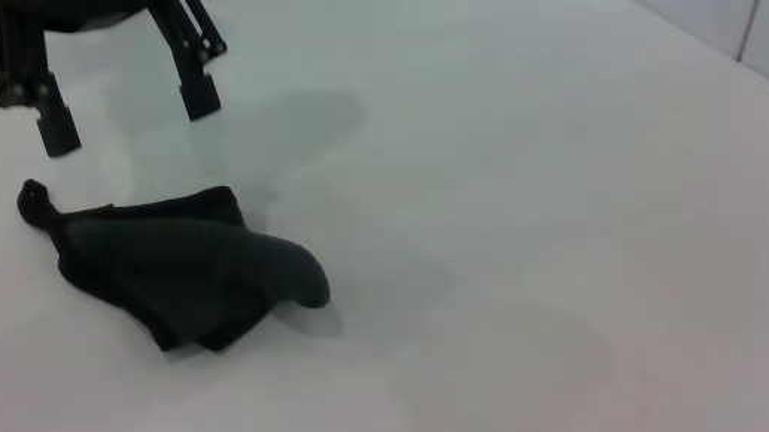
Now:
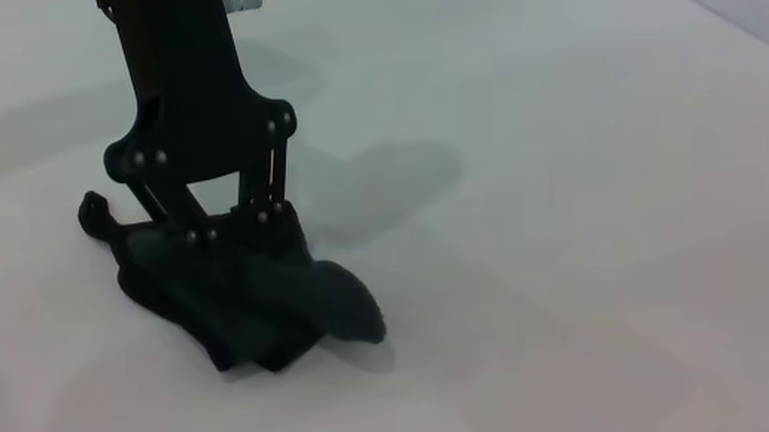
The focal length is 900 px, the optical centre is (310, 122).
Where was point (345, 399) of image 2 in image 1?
[285, 377]
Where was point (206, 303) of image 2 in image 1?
[148, 285]
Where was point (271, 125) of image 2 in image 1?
moved
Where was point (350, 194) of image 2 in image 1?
[294, 179]
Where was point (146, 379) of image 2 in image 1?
[88, 361]
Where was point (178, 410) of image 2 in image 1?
[119, 391]
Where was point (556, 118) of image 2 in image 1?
[496, 104]
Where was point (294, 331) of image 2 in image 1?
[235, 312]
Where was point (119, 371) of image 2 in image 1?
[61, 354]
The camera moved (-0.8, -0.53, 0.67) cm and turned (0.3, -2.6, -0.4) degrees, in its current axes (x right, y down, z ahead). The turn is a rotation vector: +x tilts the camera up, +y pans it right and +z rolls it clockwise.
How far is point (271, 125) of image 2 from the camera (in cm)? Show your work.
Match in image 1: it moved, so can't triangulate
Estimated depth ≈ 37.4 cm
